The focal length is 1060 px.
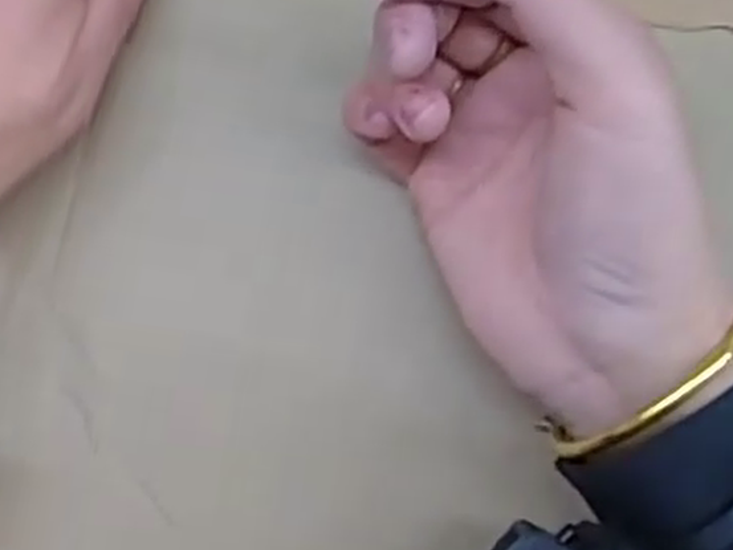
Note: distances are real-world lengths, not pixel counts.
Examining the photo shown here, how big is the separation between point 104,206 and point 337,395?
0.096 meters

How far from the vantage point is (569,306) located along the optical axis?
0.264 m

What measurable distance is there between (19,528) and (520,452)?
0.154m

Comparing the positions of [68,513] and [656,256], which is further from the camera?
[68,513]

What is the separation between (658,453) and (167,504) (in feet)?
0.496

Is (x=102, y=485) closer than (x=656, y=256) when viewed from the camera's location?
No

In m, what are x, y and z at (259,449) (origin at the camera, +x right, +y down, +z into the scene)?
(-0.033, 0.054, 0.331)

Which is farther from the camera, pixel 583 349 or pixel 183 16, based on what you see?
pixel 183 16

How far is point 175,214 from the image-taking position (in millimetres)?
340

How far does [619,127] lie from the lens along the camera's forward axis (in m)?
0.244

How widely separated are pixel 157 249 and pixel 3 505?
9.0 centimetres

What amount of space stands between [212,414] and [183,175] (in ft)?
0.253

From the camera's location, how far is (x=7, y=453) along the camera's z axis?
0.327 metres

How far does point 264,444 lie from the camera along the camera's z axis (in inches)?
13.03

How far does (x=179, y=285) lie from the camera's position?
13.29 inches

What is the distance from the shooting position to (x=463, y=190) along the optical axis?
305 mm

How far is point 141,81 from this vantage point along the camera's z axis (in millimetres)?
344

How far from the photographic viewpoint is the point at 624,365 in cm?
25.9

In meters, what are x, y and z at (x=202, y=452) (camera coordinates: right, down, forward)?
(-0.051, 0.055, 0.332)

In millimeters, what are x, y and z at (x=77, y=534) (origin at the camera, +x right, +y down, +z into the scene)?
(-88, 79, 328)

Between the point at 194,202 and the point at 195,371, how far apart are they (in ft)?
0.178
